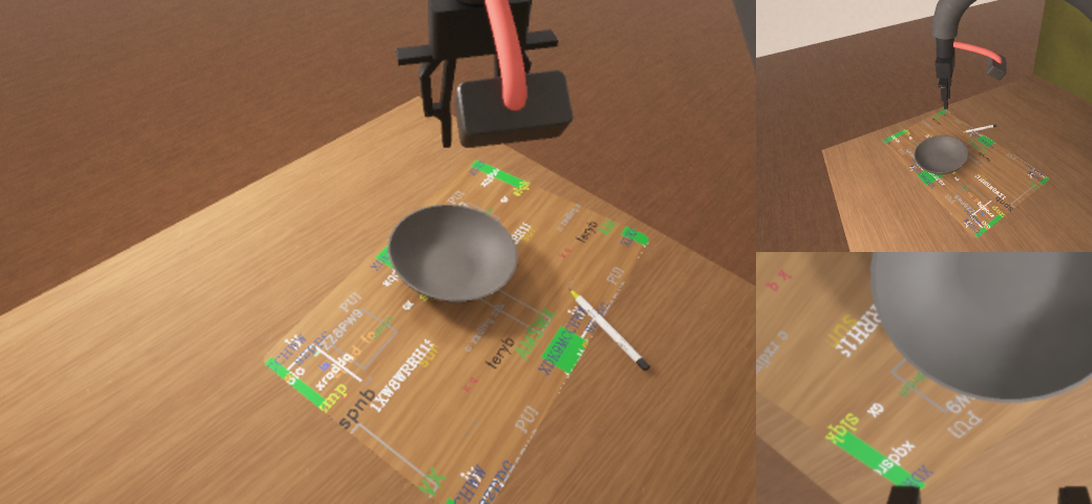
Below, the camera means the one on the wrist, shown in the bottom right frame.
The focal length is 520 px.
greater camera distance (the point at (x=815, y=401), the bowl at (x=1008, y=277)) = point at (x=815, y=401)
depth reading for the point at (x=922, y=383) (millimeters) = 419
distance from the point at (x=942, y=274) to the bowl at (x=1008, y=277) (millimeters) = 46
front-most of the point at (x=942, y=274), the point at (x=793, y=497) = point at (x=942, y=274)
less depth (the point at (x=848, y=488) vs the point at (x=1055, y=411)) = point at (x=1055, y=411)
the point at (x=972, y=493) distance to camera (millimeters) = 480
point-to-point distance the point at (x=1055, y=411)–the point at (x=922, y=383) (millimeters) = 110
